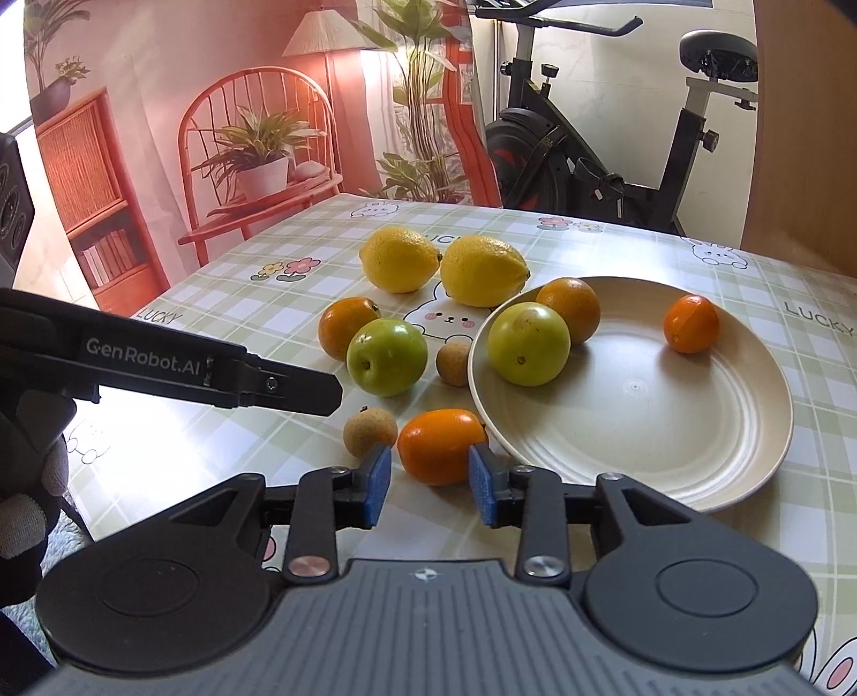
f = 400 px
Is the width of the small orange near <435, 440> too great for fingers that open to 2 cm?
yes
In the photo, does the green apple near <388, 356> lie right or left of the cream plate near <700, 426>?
left
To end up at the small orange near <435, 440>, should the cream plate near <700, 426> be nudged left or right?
left
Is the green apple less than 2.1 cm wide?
no
